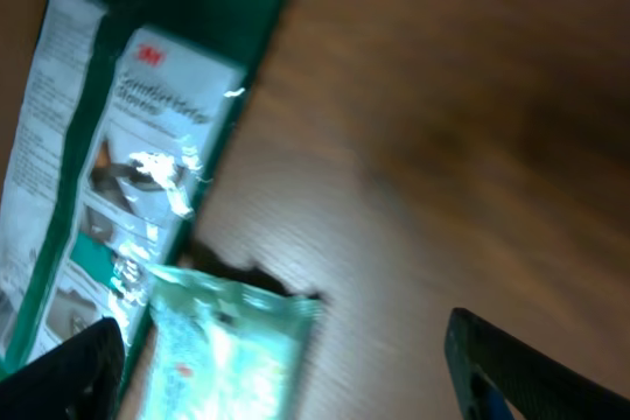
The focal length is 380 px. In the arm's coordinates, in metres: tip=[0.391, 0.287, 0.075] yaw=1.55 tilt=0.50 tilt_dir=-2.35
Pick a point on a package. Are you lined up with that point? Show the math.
Package: at (142, 70)
Going straight down, the gripper lands at: (344, 269)
Error right in the image ≈ -0.097 m
Error up in the image ≈ 0.093 m
Image right, in the arm's axes = (cos(yaw), sin(yaw)) = (cos(1.55), sin(1.55)) = (0.021, 1.000)
Image up, in the arm's axes = (-sin(yaw), cos(yaw)) = (-1.000, 0.021)
Move = error right × image right + error up × image up = -0.097 × (0.021, 1.000) + 0.093 × (-1.000, 0.021) = (-0.095, -0.095) m
New position = tip + move = (0.391, 0.287) + (-0.095, -0.095) = (0.296, 0.192) m
Length of the move = √((-0.095)² + (-0.095)²) = 0.134 m
Lined up (within 0.02 m)? 0.134 ≥ 0.02, so no
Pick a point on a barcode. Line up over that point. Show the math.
Barcode: at (0, 314)
Going straight down, the gripper lands at: (344, 269)
Error right in the image ≈ -0.227 m
Error up in the image ≈ -0.051 m
Image right, in the arm's axes = (cos(yaw), sin(yaw)) = (cos(1.55), sin(1.55)) = (0.021, 1.000)
Image up, in the arm's axes = (-sin(yaw), cos(yaw)) = (-1.000, 0.021)
Move = error right × image right + error up × image up = -0.227 × (0.021, 1.000) + (-0.051) × (-1.000, 0.021) = (0.046, -0.228) m
New position = tip + move = (0.391, 0.287) + (0.046, -0.228) = (0.437, 0.059) m
Length of the move = √(0.046² + (-0.228)²) = 0.233 m
Already lined up (within 0.02 m)? 0.233 ≥ 0.02, so no
